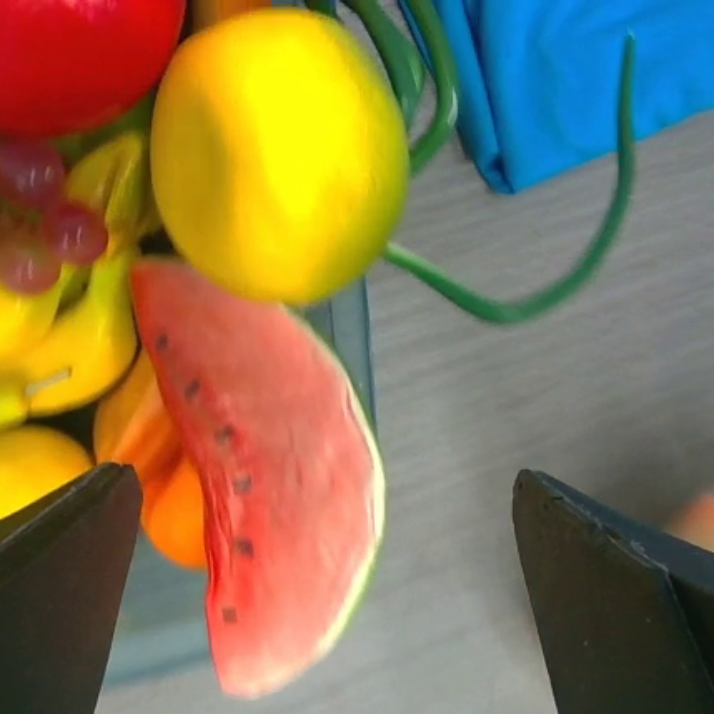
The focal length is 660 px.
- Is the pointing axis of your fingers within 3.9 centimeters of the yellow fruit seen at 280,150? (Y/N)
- N.
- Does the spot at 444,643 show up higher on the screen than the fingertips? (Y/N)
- N.
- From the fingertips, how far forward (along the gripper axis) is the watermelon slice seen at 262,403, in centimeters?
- Roughly 4.9 centimeters.
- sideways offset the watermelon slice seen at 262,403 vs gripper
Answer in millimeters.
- Maybe 20 millimeters left.
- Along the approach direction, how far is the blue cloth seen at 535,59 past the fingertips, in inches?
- Approx. 9.5 inches.
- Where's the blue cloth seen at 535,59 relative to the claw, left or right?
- Hmm, right.
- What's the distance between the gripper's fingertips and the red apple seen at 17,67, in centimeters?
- I estimate 11.5 centimeters.
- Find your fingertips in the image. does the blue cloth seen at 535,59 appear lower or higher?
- In the image, the blue cloth seen at 535,59 appears higher than the fingertips.
